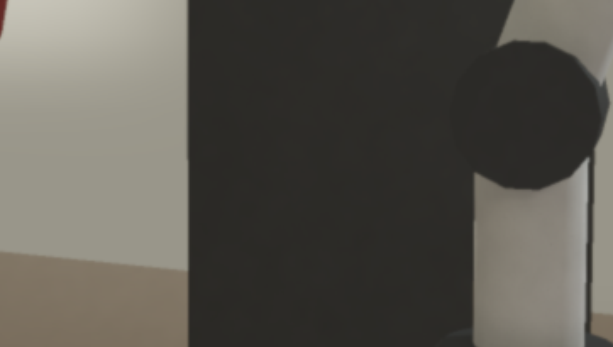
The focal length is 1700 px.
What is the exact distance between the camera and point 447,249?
196.9cm

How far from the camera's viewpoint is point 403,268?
6.548ft

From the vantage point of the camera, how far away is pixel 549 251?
922 millimetres

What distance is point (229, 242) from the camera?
2091 mm

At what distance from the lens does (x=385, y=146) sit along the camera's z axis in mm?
1986

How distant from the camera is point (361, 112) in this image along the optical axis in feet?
6.541

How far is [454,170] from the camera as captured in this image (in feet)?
6.409

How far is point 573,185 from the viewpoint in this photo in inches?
36.37
